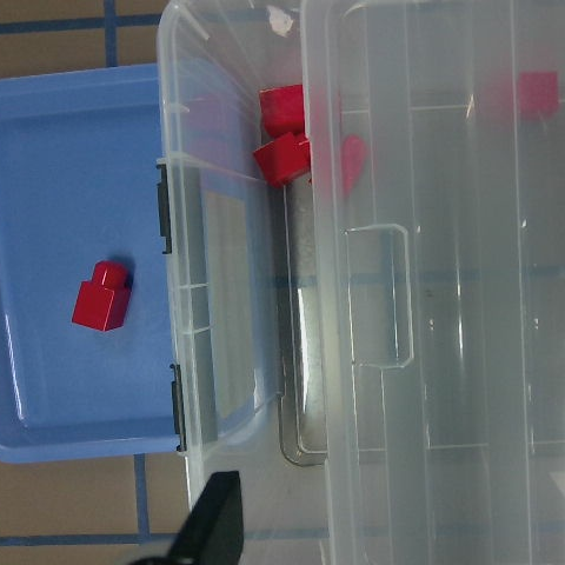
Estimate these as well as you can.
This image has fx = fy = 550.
**Question:** Would moving the gripper ahead by 40 cm carry its fingertips past the red block at (101, 305)? Answer yes or no.
**Answer:** yes

**Question:** Imagine sliding the red block at (101, 305) to where the blue tray at (72, 391) is: how far left/right, up/down and forward/back does it go, by the camera's axes?
**Answer:** left 4.3 cm; down 8.0 cm; forward 3.3 cm

